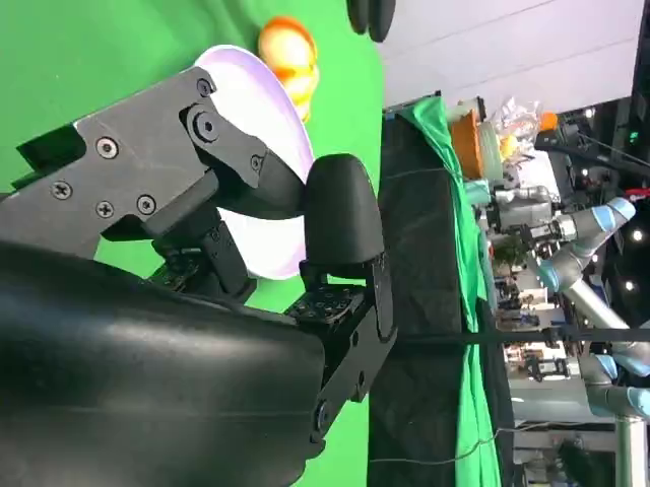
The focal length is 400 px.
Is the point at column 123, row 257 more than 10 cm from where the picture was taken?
yes
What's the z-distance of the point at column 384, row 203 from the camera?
That's 120.8 cm.
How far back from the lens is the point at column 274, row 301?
That's 39.0 cm.
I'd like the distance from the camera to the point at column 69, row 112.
I'd estimate 23.5 cm.
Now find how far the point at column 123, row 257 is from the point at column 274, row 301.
Approximately 16.0 cm.
